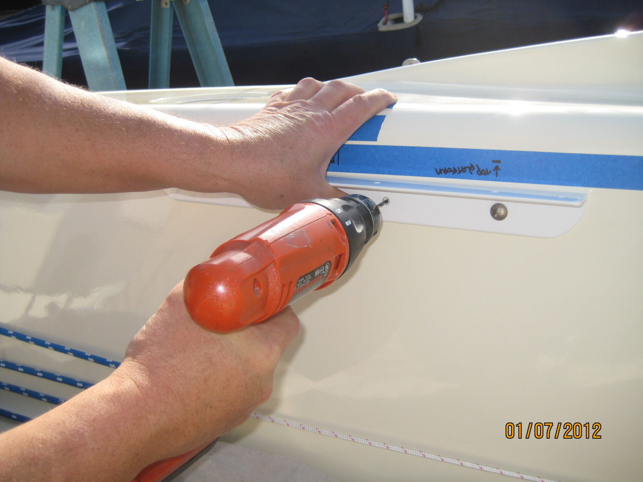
Q1. What's the distance to the warning label on drill at (311, 281) from the camera position in cm? Round it. Leave out the unit.
A1. 60

Q2. What's the distance to the orange cordless drill at (280, 261) from the camera position in cm? Round it. Leave out the unit.
A2. 56

Q3. What's the distance to the surface at (575, 369) from the camera position in cm? Round it. Leave out the unit.
A3. 62

Q4. What's the distance to the surface at (132, 404) from the camera position in cm? Round it. Leave out the unit.
A4. 55

